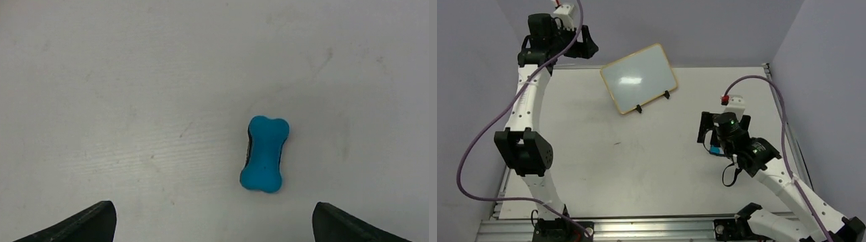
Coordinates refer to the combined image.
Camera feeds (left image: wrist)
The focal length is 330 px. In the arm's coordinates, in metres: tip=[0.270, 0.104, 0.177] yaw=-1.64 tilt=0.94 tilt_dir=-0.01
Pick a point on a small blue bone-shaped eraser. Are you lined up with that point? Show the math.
Small blue bone-shaped eraser: at (265, 152)
Going straight down, the gripper lands at: (223, 194)
Offset right in the picture: about 0.038 m
Offset up in the picture: about 0.040 m
Picture right, in the arm's axes = (cos(yaw), sin(yaw)) = (cos(-1.64), sin(-1.64)) = (-0.069, -0.998)
Picture up, in the arm's axes = (-sin(yaw), cos(yaw)) = (0.998, -0.069)
Move = offset right * picture right + offset up * picture up = 0.038 * (-0.069, -0.998) + 0.040 * (0.998, -0.069) = (0.037, -0.041) m
New position = tip + move = (0.270, 0.104) + (0.037, -0.041) = (0.307, 0.063) m
Length of the move = sqrt(0.037^2 + (-0.041)^2) = 0.055 m
Lined up (within 0.02 m)? 0.055 >= 0.02, so no
